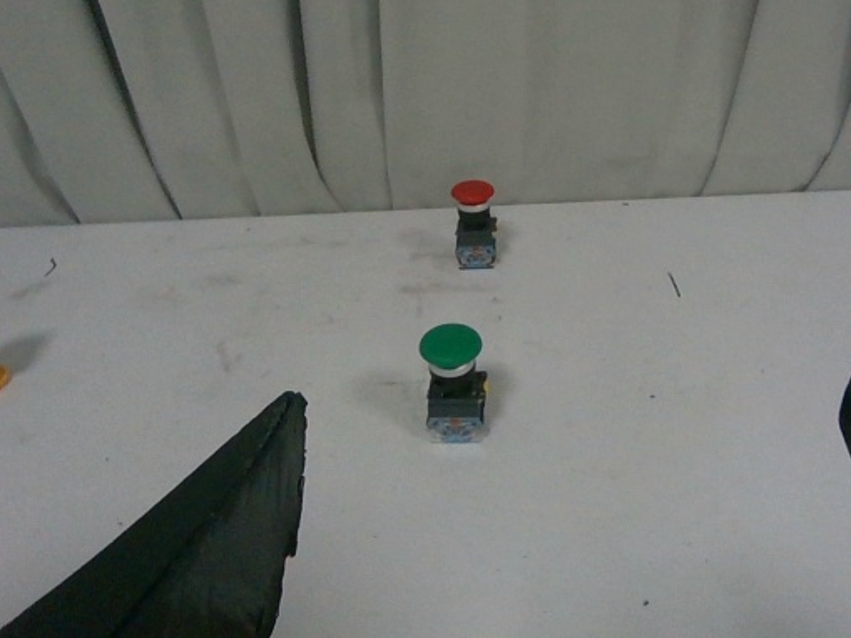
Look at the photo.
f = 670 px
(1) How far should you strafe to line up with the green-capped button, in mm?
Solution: Left by 37 mm.
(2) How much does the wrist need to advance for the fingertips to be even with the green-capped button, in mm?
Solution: 240 mm.
